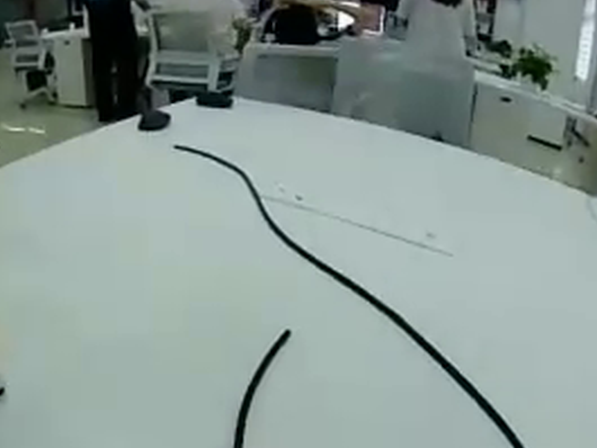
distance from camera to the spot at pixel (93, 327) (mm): 389
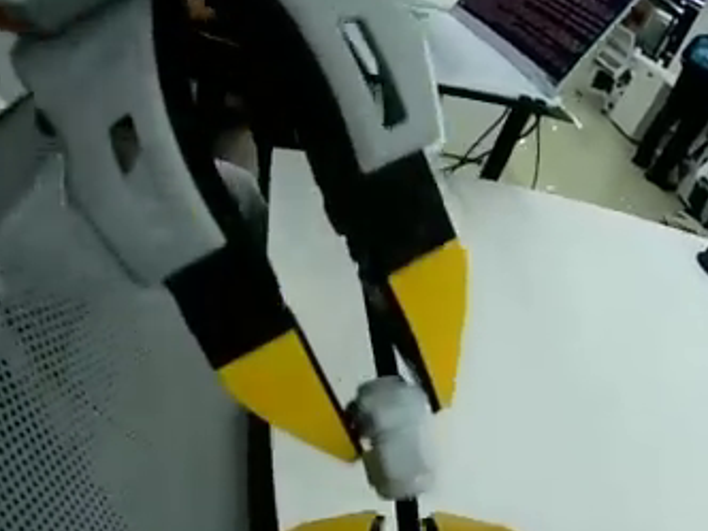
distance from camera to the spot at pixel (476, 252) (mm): 486
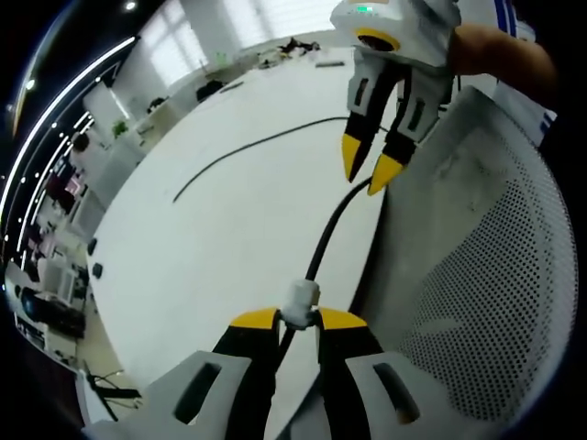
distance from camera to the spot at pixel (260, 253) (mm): 312
